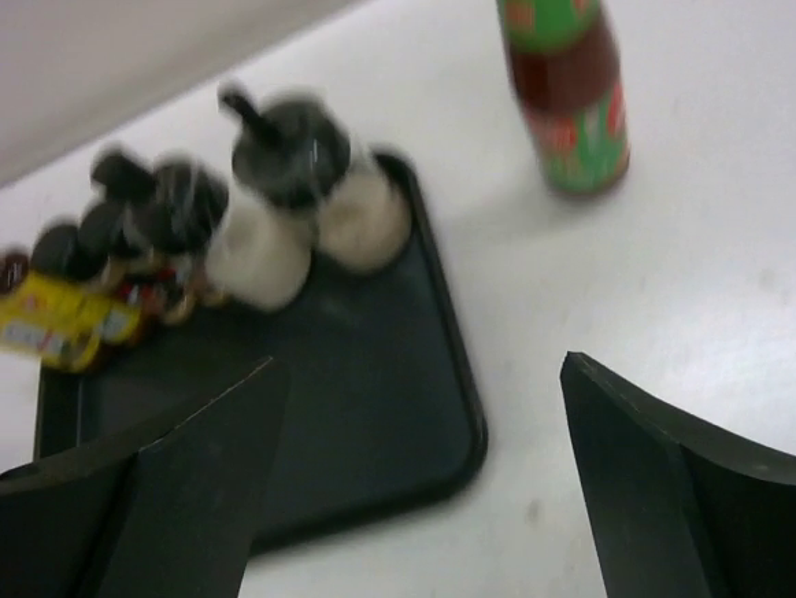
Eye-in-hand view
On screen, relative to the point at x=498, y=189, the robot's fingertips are lower.
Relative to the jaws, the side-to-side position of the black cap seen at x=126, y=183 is 15.7 cm to the left.
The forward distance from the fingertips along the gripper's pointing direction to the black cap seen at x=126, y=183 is 14.4 cm.
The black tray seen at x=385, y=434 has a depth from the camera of 32.8 cm.
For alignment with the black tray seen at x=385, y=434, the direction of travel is left.
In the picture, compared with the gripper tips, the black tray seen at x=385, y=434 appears lower.
